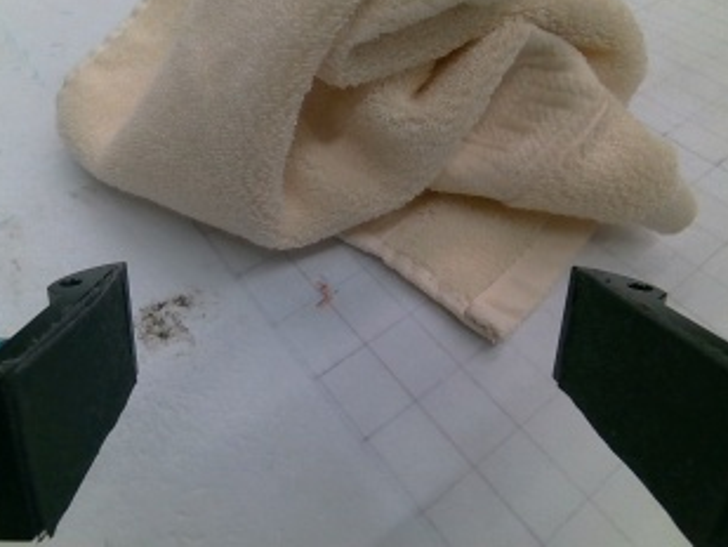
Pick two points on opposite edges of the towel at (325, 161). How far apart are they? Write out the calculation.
Real size ≈ 21.2 cm
Opposite edges: (78, 161), (674, 161)
Size in pixels = 674 - 78 = 596 px
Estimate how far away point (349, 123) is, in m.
0.166
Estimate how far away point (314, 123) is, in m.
0.172
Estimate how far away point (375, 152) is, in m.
0.168
